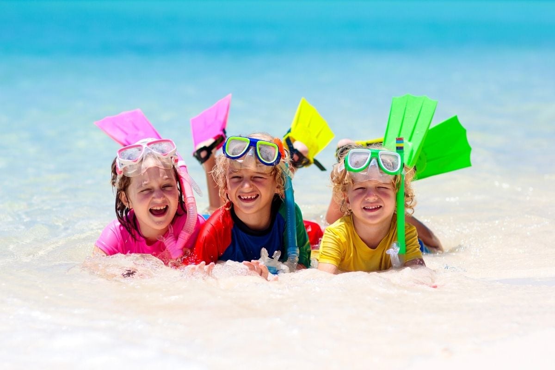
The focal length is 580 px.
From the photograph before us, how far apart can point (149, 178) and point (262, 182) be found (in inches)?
25.4

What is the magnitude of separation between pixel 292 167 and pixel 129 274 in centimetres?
119

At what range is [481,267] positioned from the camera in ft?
11.5

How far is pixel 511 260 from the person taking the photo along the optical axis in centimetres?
363

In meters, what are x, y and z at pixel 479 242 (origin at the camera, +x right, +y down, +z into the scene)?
(1.46, 0.42, 4.21)

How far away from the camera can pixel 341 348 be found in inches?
82.4

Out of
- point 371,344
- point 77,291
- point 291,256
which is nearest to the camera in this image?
point 371,344

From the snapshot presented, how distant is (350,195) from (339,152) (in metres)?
0.44

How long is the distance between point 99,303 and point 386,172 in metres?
1.59

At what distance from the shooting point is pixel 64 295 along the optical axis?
8.72 feet

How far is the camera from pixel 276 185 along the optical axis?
344cm

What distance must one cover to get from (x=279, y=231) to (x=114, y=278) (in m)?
1.02

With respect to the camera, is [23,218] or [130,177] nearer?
[130,177]

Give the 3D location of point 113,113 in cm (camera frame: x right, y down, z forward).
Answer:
(-282, -124, 999)

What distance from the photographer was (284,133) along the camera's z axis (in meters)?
8.23

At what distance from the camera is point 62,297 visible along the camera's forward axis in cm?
263

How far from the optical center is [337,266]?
3219mm

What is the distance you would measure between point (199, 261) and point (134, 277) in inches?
16.9

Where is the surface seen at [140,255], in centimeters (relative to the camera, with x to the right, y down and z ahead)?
(-78, 41, 333)

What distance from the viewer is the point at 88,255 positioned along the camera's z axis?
401cm

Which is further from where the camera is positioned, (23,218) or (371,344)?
(23,218)

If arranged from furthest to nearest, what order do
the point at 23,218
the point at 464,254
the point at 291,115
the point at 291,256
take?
the point at 291,115 → the point at 23,218 → the point at 464,254 → the point at 291,256

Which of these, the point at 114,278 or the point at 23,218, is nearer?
the point at 114,278
